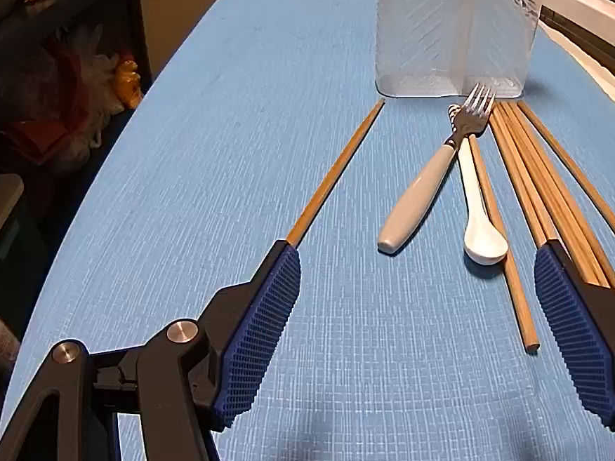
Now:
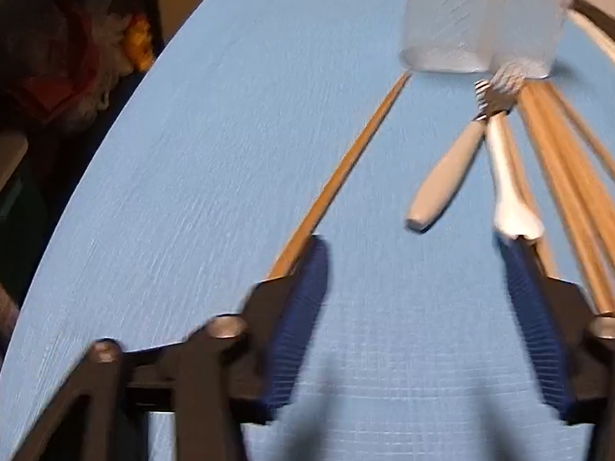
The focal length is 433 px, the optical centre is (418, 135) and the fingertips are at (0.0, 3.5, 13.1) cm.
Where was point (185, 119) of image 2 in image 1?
[171, 155]
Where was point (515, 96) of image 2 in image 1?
[488, 117]
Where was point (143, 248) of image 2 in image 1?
[134, 278]
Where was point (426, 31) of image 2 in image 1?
[398, 59]
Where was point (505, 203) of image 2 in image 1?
[475, 222]
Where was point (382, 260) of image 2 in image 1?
[356, 283]
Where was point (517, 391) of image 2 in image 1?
[487, 402]
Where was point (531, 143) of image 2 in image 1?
[502, 162]
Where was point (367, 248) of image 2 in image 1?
[342, 271]
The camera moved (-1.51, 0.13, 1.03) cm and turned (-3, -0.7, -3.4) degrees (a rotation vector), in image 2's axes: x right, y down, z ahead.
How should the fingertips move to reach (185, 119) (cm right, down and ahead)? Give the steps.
Match in image 1: (171, 155)
Lens distortion: too large to triangulate
Depth ~ 26.4 cm
Right of the camera ~ -15.8 cm
Down from the camera ~ -1.1 cm
Offset = (right, down, depth) - fingertips = (-15.8, -1.1, 26.4) - (0.0, 3.5, 13.1) = (-15.8, -4.6, 13.3) cm
If I closed now, would that point be between the fingertips? no
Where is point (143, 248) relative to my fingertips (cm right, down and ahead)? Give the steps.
Match in image 1: (134, 278)
Lens distortion: too large to triangulate
Depth ~ 17.3 cm
Right of the camera ~ -13.3 cm
Down from the camera ~ 5.5 cm
Offset = (right, down, depth) - fingertips = (-13.3, 5.5, 17.3) - (0.0, 3.5, 13.1) = (-13.3, 2.0, 4.2) cm
If I closed now, would that point be between the fingertips? no
